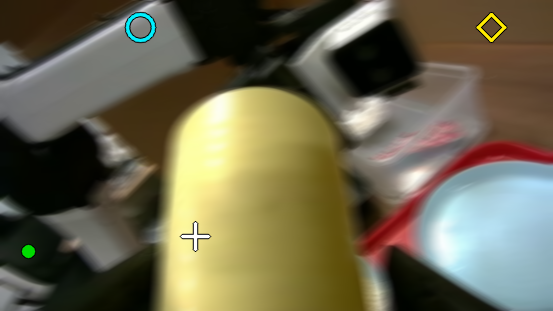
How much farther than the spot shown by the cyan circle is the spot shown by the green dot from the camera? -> approximately 164.8 centimetres
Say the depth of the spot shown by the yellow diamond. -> approximately 50.3 centimetres
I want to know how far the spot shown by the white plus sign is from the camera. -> approximately 7.5 centimetres
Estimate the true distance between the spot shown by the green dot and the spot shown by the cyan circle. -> approximately 237.6 centimetres
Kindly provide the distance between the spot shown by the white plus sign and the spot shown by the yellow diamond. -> approximately 64.8 centimetres
